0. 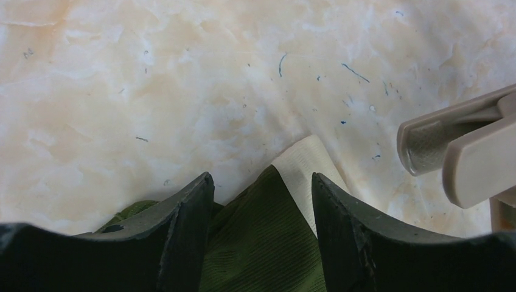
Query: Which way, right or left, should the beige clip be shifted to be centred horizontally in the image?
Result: left
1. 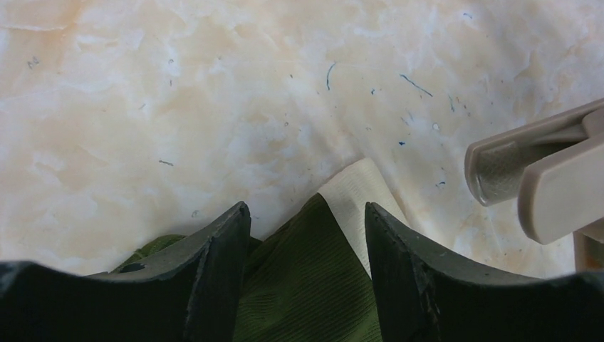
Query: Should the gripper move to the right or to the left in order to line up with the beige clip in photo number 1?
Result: right
